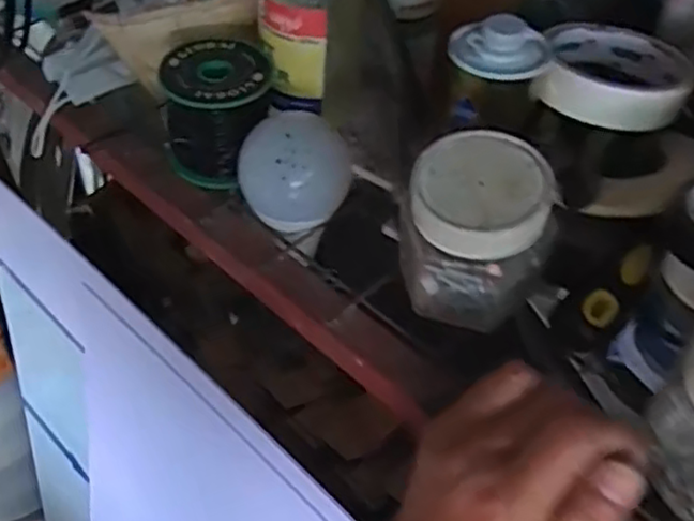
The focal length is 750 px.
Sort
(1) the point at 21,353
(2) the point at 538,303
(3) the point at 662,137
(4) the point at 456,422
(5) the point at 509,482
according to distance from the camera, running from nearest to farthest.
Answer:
(5) the point at 509,482 → (4) the point at 456,422 → (2) the point at 538,303 → (3) the point at 662,137 → (1) the point at 21,353

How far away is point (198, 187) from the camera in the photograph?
1.583 ft

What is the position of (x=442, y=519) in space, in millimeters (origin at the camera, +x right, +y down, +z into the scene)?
(40, 111, 318)

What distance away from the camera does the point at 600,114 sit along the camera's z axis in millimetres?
438

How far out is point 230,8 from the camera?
49.6 centimetres

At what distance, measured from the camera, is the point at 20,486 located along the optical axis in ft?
4.40

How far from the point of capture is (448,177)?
0.37m

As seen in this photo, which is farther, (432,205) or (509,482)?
(432,205)

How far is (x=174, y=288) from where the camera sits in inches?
34.25

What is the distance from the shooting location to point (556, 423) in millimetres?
309

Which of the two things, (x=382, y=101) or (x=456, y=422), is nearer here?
(x=456, y=422)

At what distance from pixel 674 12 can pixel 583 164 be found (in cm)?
16.1

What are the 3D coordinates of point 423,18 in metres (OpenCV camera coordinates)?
(0.054, -0.173, 0.556)

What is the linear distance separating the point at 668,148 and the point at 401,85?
175 millimetres

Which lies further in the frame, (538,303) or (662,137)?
(662,137)

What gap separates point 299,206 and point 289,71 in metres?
0.09

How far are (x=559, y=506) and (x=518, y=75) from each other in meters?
0.23

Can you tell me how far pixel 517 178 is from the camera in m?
0.36

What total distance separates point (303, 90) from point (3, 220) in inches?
21.04

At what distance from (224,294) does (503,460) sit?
22.49 inches

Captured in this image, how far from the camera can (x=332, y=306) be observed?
417 millimetres

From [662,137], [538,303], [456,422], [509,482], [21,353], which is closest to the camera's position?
[509,482]

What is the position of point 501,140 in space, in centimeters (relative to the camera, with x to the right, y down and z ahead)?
(7.5, -5.8, 37.8)
